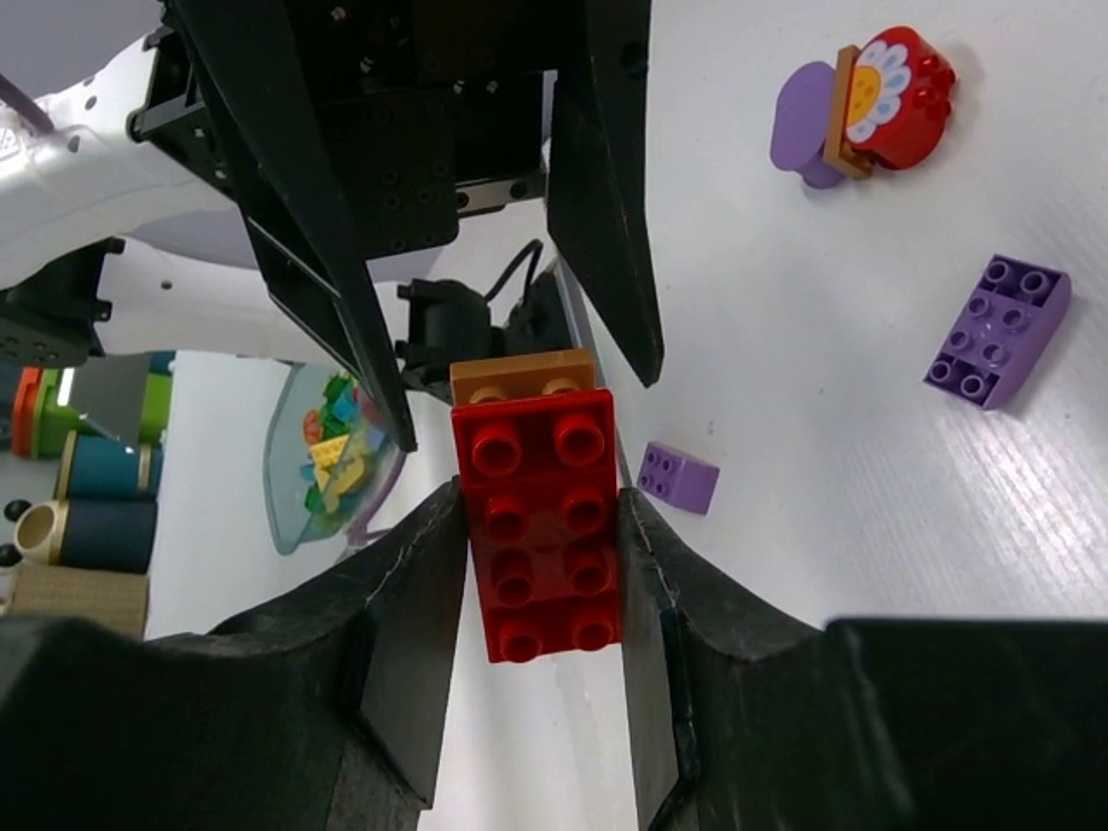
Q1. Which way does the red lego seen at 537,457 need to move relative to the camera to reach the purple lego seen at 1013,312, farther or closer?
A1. Farther

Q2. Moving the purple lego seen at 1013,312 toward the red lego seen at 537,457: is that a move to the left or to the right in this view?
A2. Left

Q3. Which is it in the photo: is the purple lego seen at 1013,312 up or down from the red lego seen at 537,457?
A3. Up

